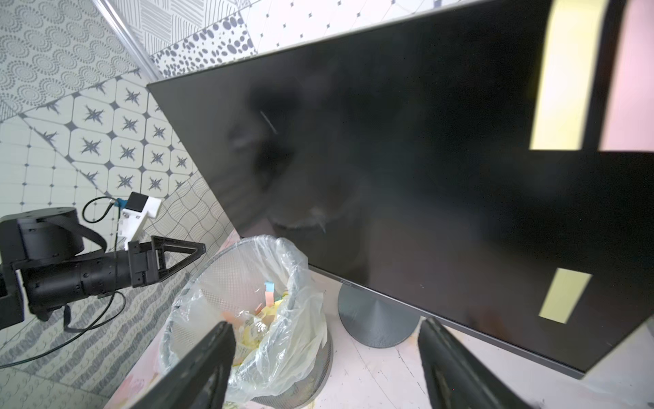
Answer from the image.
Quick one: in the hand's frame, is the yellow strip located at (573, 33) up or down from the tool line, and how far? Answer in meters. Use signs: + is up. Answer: 0.107
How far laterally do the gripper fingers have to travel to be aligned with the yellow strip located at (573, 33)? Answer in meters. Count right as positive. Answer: 0.126
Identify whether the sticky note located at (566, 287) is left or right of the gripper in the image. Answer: right
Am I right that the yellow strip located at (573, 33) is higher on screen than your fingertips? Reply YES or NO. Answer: YES.
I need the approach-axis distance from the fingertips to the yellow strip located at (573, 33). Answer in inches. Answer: 3.1
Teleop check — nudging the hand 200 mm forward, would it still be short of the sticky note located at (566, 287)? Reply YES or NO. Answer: NO.
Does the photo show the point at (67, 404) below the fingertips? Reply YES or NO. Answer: YES.
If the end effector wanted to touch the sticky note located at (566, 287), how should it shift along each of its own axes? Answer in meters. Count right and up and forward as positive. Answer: [0.219, -0.071, 0.091]
